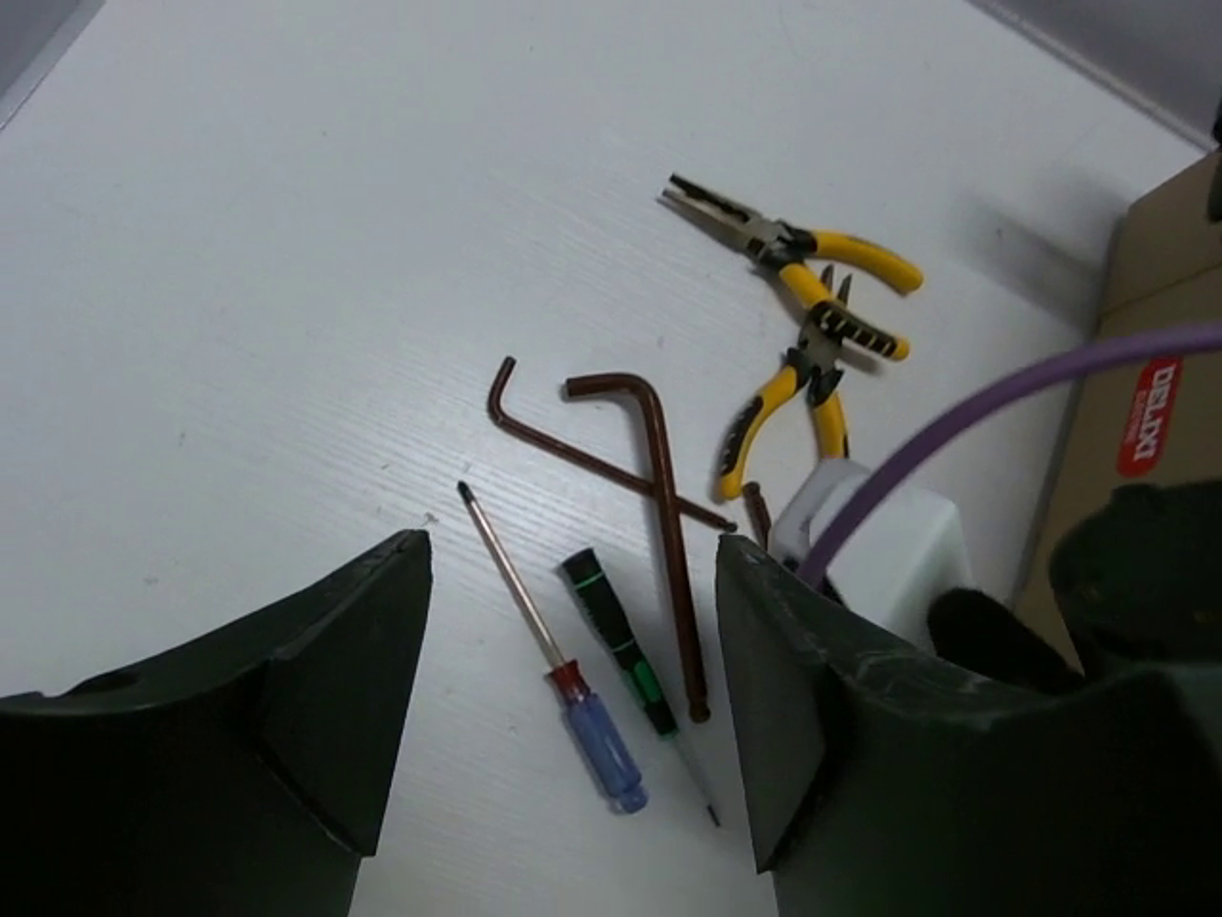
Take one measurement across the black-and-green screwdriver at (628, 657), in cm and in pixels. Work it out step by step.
True size ~ 14.7 cm
Edges: (574, 554), (714, 823)
Size in the image = sqrt((714 - 574)**2 + (823 - 554)**2) = 303 px
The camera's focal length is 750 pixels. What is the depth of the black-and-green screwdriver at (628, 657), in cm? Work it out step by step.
Depth = focal length * true size / size in the image = 750 * 14.7 / 303 = 36.4 cm
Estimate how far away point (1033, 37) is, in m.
0.543
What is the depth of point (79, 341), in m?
0.331
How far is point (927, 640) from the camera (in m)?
0.239
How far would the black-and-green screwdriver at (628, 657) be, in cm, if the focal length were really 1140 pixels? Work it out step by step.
Depth = focal length * true size / size in the image = 1140 * 14.7 / 303 = 55.3 cm
